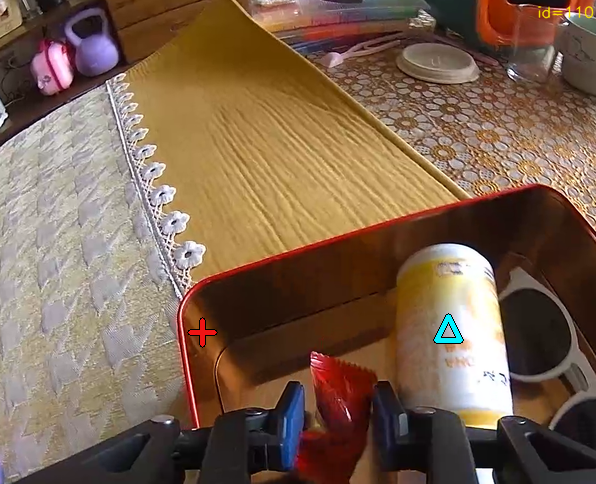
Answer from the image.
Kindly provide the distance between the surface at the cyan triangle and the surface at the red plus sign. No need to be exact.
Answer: I'd say 98 mm.
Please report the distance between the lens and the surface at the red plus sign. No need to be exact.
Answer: Estimated at 164 mm.
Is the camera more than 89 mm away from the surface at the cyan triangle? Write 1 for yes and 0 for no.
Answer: 1
